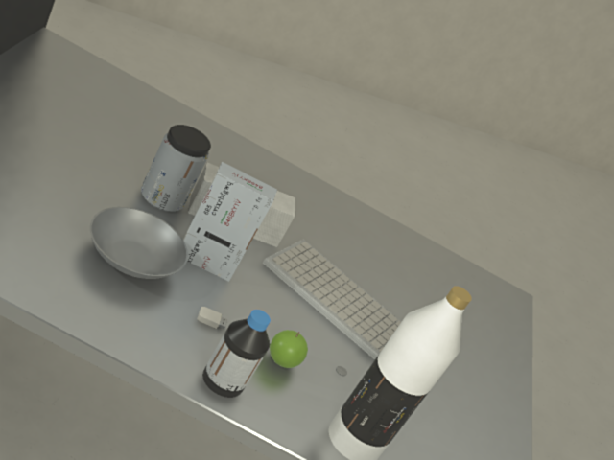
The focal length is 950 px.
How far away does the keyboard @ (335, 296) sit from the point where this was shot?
1.66 metres
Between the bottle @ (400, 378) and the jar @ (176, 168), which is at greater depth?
the jar
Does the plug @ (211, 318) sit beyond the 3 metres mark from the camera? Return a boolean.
false
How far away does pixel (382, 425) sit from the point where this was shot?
1.34 metres
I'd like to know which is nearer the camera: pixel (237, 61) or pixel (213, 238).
pixel (213, 238)
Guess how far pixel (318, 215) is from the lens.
1.89 metres
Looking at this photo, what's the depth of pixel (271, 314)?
1.57 metres
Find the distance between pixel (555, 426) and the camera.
2.83 metres
